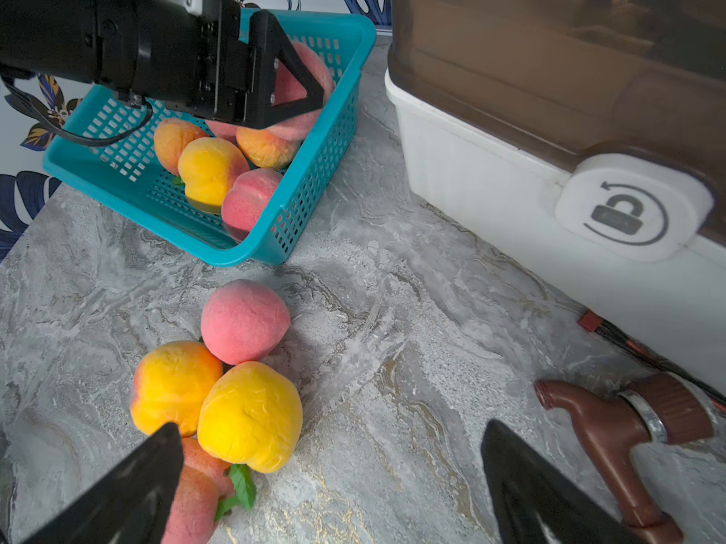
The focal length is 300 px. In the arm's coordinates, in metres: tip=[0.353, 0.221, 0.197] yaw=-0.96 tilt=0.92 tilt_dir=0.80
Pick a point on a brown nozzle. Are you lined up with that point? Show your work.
Brown nozzle: pixel (610, 429)
Going straight down, the gripper lands at: (390, 424)
Offset right in the image: about 0.148 m
Offset up in the image: about 0.000 m
Image right, in the arm's axes = (cos(yaw), sin(yaw)) = (cos(-0.96), sin(-0.96)) = (0.574, -0.819)
Image up, in the arm's axes = (-sin(yaw), cos(yaw)) = (0.819, 0.574)
Move = offset right * image right + offset up * image up = 0.148 * (0.574, -0.819) + 0.000 * (0.819, 0.574) = (0.085, -0.121) m
Goal = tip + move = (0.353, 0.221) + (0.085, -0.121) = (0.438, 0.100) m
Length of the move = sqrt(0.085^2 + (-0.121)^2) = 0.148 m
Lined up (within 0.02 m)? 0.148 >= 0.02, so no
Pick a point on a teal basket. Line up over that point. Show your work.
Teal basket: pixel (215, 254)
Going straight down, the gripper lands at: (390, 424)
Offset right in the image: about -0.120 m
Offset up in the image: about 0.115 m
Image right, in the arm's axes = (cos(yaw), sin(yaw)) = (cos(-0.96), sin(-0.96)) = (0.574, -0.819)
Image up, in the arm's axes = (-sin(yaw), cos(yaw)) = (0.819, 0.574)
Move = offset right * image right + offset up * image up = -0.120 * (0.574, -0.819) + 0.115 * (0.819, 0.574) = (0.025, 0.164) m
Goal = tip + move = (0.353, 0.221) + (0.025, 0.164) = (0.378, 0.385) m
Length of the move = sqrt(0.025^2 + 0.164^2) = 0.166 m
Already lined up (within 0.02 m)? 0.166 >= 0.02, so no
